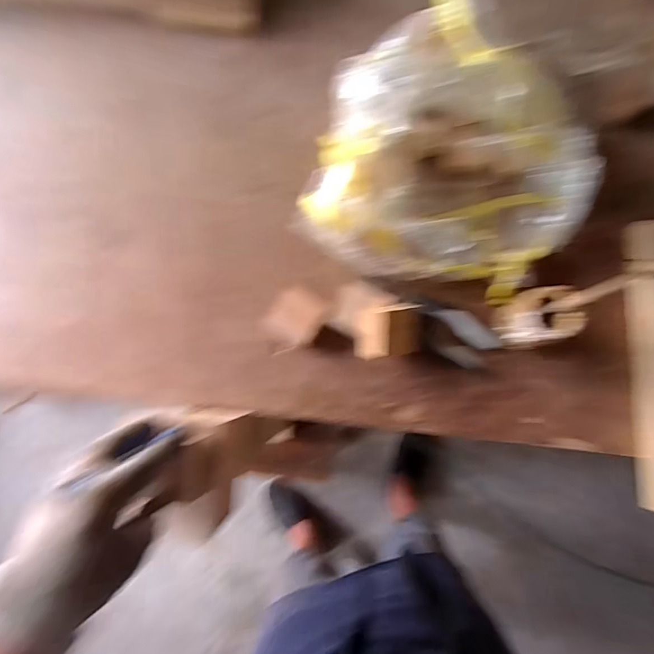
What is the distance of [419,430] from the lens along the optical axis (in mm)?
570

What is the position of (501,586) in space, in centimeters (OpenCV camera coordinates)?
(48.9, 72.8, 115.3)

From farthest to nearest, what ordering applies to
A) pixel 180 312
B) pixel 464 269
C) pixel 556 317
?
pixel 180 312 > pixel 464 269 > pixel 556 317

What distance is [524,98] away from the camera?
0.50 meters

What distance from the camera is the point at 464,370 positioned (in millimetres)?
563

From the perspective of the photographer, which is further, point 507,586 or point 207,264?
point 507,586

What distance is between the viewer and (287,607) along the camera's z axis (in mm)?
637

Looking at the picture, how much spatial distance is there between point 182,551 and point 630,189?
51.40 inches

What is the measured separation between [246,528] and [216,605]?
22.7cm

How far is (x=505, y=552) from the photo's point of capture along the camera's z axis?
3.863 ft

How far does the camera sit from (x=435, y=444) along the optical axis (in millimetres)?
1174

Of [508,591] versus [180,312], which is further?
[508,591]

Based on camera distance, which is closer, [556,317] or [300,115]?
[556,317]

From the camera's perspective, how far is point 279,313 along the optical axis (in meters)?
0.57

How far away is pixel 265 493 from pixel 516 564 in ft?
2.50

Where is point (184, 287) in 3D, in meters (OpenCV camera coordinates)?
(-0.202, -0.055, 0.610)

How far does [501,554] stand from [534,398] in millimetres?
834

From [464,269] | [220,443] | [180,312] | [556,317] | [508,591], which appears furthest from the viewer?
[508,591]

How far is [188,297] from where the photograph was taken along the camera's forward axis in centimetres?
60.9

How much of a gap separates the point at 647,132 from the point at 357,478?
95.8cm

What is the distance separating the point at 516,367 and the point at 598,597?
107.2cm

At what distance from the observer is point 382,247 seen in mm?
573

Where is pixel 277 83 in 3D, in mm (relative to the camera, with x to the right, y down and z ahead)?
(-71, -351, 613)
